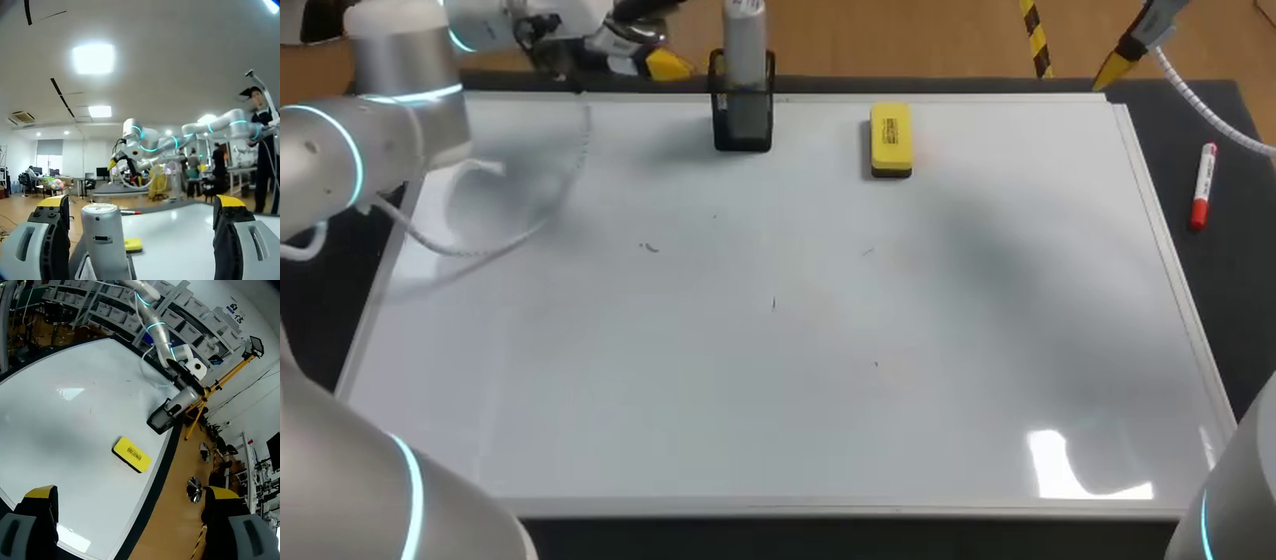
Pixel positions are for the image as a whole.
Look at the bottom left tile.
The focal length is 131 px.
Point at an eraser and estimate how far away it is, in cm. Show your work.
Position in the image: (131, 454)
Opposite edges: (116, 442), (148, 469)
Span in the image = sqrt((148 - 116)^2 + (469 - 442)^2) = 42 px
Real span ≈ 11.7 cm
Distance = focal length * real span / span in the image = 131 * 11.7 / 42 = 36.5 cm
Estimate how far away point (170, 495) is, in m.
1.31
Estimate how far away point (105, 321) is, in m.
1.62
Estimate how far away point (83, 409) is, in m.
0.37
